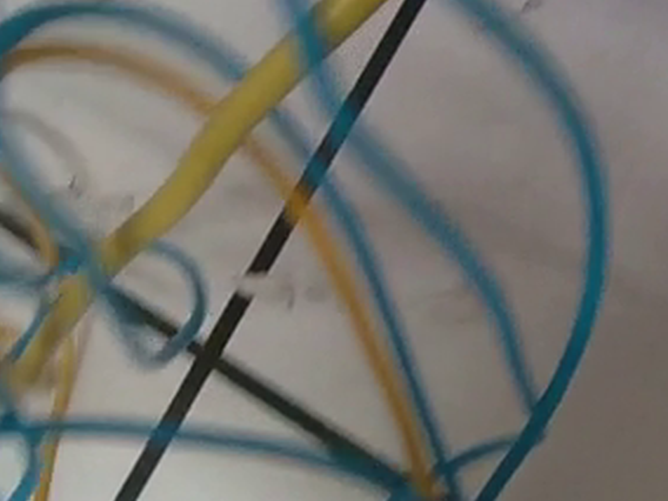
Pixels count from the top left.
Prompt: Is pixel (29, 241) less than 9 centimetres out from the lens? (Y/N)
Response: N.

Prompt: What is the distance between the camera and pixel (532, 481)? Use centimeters.
Response: 14.2 centimetres.

Prompt: Now find how far pixel (405, 34) is from pixel (532, 481). Use centimeters.
Response: 8.1 centimetres.

Prompt: how far pixel (29, 241) from pixel (631, 231)
Use centimeters.
Response: 11.5 centimetres.

